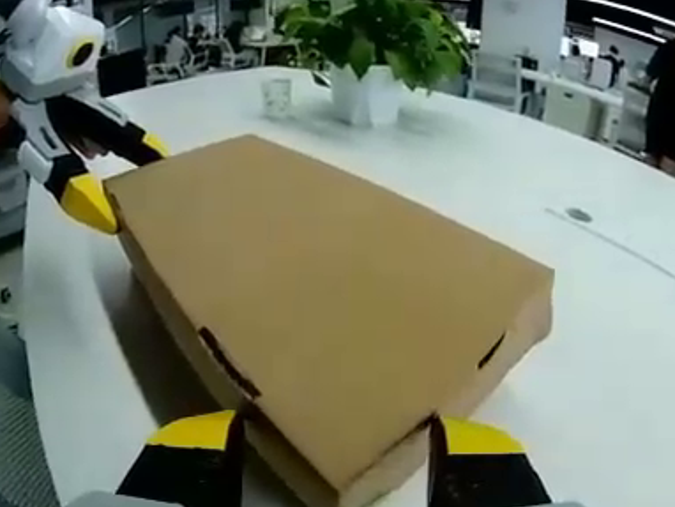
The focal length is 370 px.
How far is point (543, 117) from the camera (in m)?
2.631
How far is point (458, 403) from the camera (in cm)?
11.4
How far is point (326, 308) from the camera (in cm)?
14.1
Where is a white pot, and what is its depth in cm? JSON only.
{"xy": [371, 98], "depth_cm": 67.9}
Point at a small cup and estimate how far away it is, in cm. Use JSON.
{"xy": [276, 98], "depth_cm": 74.9}
